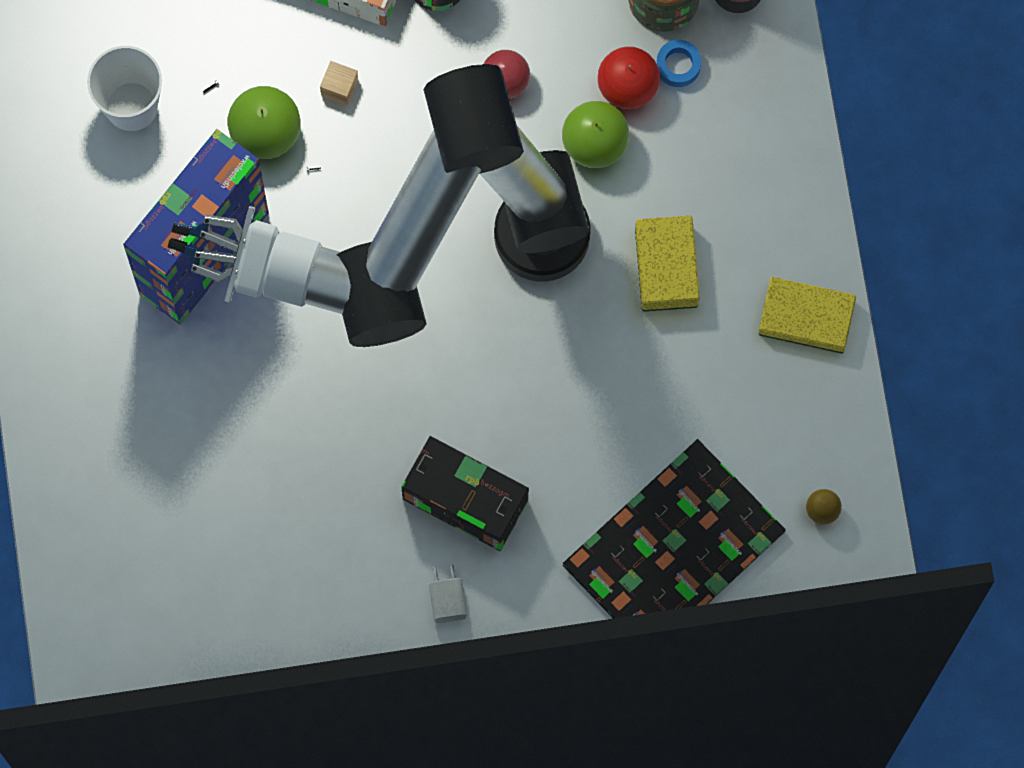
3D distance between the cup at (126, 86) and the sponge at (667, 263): 0.66 m.
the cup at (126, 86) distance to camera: 4.87 m.
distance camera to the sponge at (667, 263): 4.79 m.
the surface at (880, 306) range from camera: 5.80 m.
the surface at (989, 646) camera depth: 5.69 m.
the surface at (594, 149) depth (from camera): 4.80 m.
